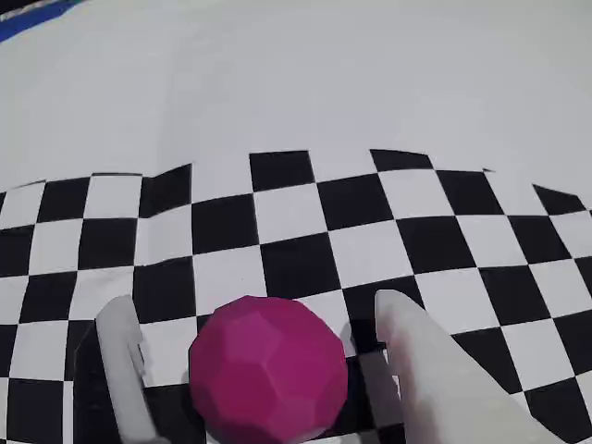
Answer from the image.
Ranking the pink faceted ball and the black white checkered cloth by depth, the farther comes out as the black white checkered cloth.
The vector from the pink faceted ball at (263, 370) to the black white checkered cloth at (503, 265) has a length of 8.6 cm.
